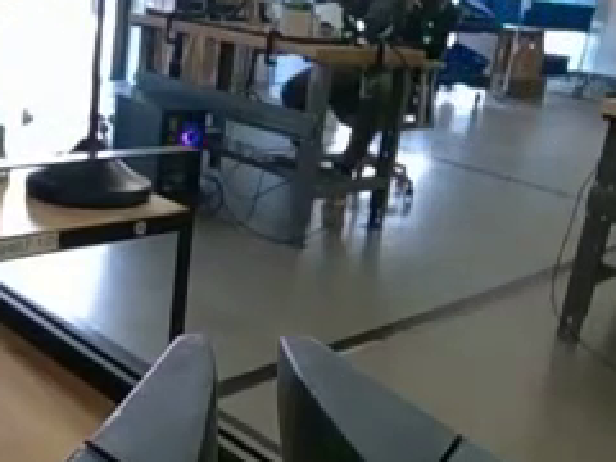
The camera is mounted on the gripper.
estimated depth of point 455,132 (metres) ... 5.34
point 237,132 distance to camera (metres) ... 4.00
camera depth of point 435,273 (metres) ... 3.57
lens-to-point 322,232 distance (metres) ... 3.92
